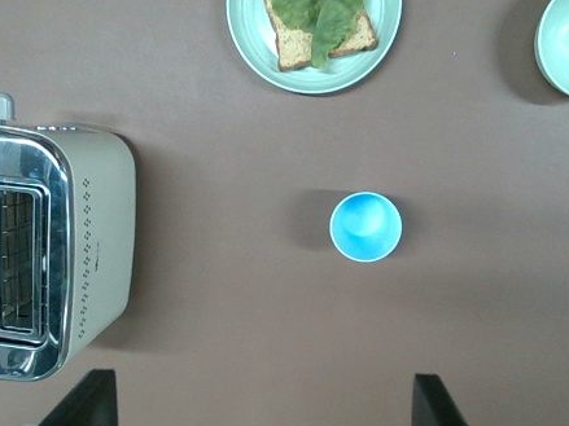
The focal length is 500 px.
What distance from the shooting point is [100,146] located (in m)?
0.56

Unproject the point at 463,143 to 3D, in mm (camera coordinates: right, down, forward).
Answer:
(216, -84, 599)

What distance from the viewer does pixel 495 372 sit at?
2.101 feet

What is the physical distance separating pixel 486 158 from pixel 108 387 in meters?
0.55

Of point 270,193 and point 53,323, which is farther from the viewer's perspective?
point 270,193

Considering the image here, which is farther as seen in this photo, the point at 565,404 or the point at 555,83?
the point at 565,404

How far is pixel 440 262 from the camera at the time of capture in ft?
2.05

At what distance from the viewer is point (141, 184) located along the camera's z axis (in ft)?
2.11

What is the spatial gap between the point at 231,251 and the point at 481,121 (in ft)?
1.14

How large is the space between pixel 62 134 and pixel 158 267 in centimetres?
22.0

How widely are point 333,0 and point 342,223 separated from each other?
0.26m

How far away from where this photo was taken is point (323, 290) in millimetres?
645

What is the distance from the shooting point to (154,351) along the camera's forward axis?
680 millimetres

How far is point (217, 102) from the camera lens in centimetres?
61.8

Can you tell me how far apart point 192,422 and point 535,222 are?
52.3 cm

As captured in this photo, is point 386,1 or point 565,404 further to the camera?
point 565,404

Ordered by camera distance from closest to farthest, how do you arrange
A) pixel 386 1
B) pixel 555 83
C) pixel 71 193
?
1. pixel 71 193
2. pixel 555 83
3. pixel 386 1

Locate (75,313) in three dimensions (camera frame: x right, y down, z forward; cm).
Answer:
(-20.9, 10.1, 50.8)

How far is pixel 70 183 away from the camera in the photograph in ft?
1.55

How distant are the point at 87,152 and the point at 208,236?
18.9cm

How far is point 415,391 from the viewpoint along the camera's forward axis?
5.78 inches

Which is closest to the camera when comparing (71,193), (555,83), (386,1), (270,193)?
(71,193)

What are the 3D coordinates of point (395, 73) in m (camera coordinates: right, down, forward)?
(0.133, -0.166, 0.593)
